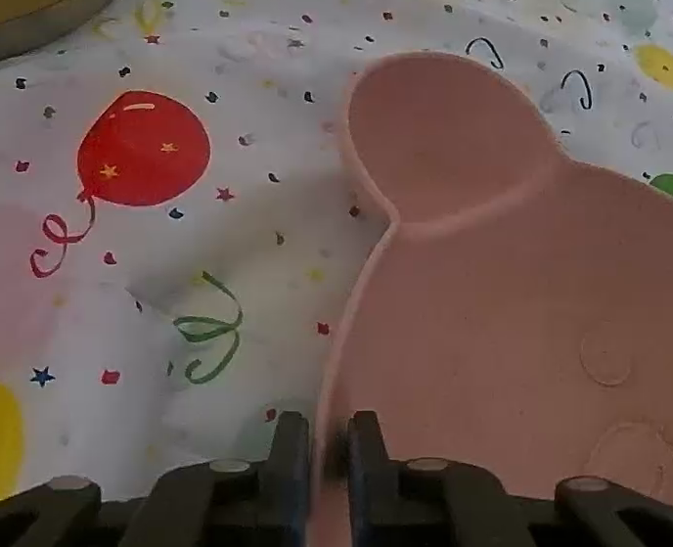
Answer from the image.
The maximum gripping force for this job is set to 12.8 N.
Prompt: Give me the depth of point (233, 357). Measure in millimetres. A rough figure will do. Tell me briefly.
Response: Its depth is about 187mm.

Prompt: So which is further, point (611, 493) or point (451, 317)? Tell me briefly.
Response: Probably point (451, 317).

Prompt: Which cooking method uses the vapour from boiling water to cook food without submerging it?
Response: Steaming

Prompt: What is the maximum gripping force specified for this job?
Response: The maximum gripping force is specified as 12.8 N.

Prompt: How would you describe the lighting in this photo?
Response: The lighting is rather dim, and the scene has a muted appearance.

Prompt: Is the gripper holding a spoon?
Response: No, it is not.

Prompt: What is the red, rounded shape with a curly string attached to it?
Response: It is a balloon printed on the patterned table covering.

